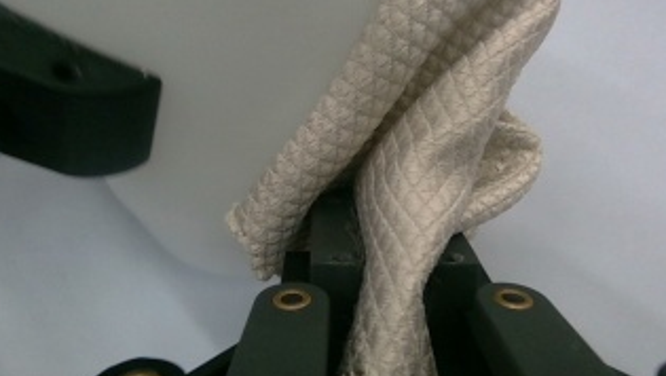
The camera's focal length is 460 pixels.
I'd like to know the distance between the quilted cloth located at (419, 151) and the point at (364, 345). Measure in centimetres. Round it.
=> 4 cm
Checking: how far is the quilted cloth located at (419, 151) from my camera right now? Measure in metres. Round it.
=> 0.08 m
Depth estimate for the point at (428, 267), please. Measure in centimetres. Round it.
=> 8 cm
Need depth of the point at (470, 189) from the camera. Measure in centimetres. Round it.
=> 9 cm
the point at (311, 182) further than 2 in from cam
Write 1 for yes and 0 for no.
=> 1
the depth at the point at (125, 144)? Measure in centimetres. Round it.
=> 11 cm
